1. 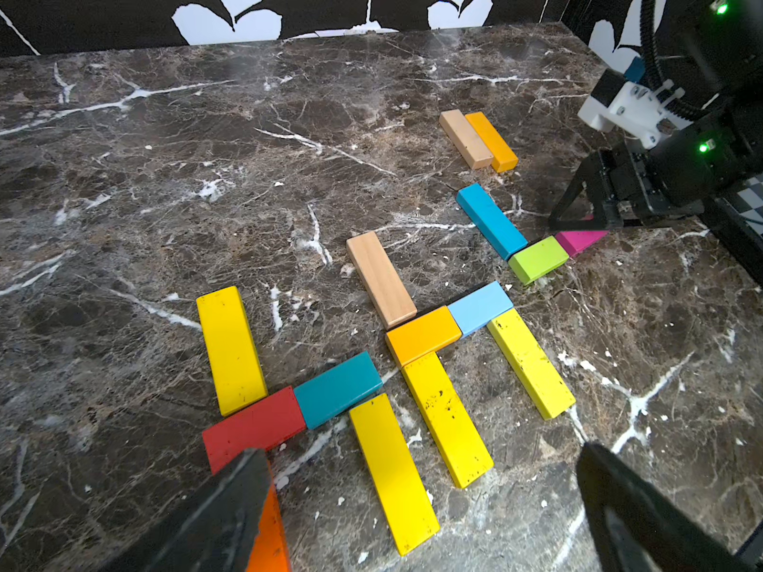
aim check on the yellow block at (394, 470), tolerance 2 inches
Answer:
no
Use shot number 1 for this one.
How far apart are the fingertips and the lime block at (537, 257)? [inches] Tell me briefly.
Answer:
10.9 inches from the fingertips.
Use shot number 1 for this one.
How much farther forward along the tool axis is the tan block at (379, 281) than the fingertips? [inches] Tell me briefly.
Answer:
Close to 7.7 inches.
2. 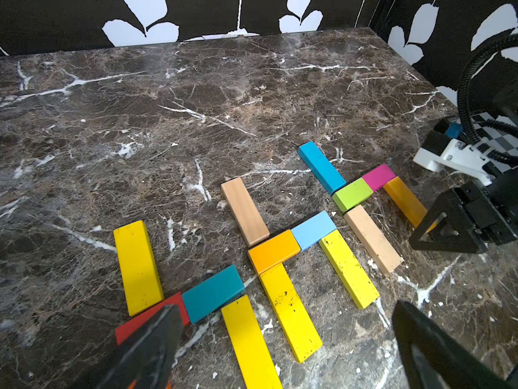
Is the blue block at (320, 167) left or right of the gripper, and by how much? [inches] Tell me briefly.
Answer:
2.3 inches right or so.
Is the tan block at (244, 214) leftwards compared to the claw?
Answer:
yes
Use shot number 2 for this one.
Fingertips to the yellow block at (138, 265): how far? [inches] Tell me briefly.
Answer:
8.3 inches, roughly.
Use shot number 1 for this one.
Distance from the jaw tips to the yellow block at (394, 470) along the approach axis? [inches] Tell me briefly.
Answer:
Roughly 3.1 inches ahead of the tips.
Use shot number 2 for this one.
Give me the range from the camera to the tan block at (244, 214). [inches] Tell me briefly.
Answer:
The camera is 11.2 inches from the tan block at (244, 214).
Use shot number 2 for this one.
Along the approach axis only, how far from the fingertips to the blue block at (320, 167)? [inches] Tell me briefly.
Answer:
Close to 10.3 inches.
